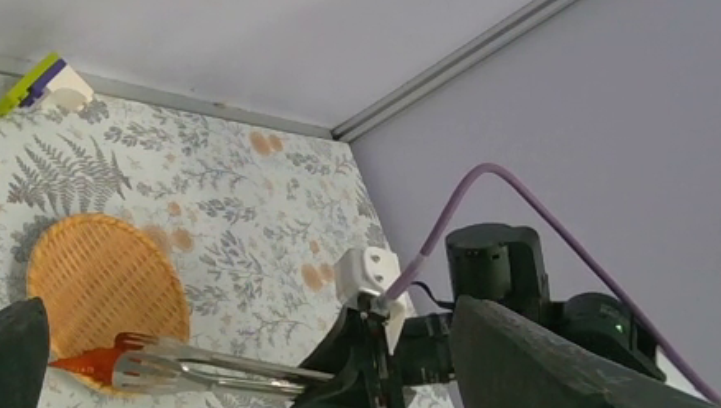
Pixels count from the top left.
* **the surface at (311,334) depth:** 89 centimetres
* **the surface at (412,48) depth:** 105 centimetres
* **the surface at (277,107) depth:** 106 centimetres
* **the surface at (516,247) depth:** 55 centimetres
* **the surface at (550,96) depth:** 107 centimetres
